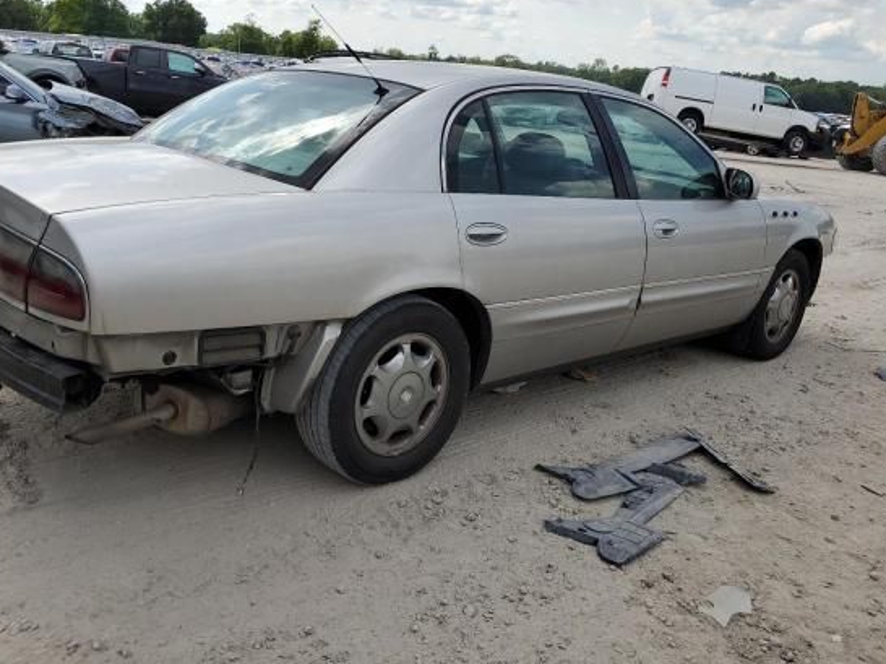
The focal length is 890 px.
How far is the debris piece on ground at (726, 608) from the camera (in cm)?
290.4
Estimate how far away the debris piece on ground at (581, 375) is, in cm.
487.5
